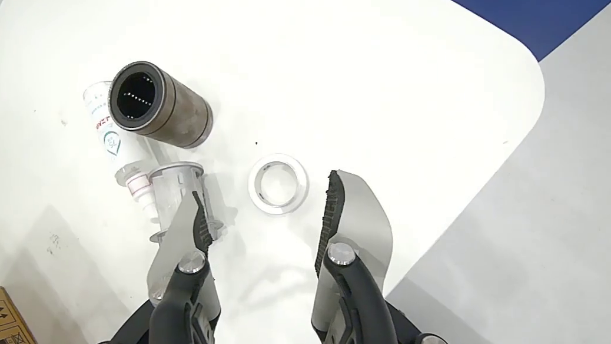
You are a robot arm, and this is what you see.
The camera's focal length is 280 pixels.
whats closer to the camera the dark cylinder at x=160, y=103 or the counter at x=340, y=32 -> The dark cylinder is closer to the camera.
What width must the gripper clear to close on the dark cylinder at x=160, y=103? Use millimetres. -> Somewhere near 48 millimetres.
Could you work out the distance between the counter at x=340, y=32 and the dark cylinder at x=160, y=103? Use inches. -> Looks like 6 inches.
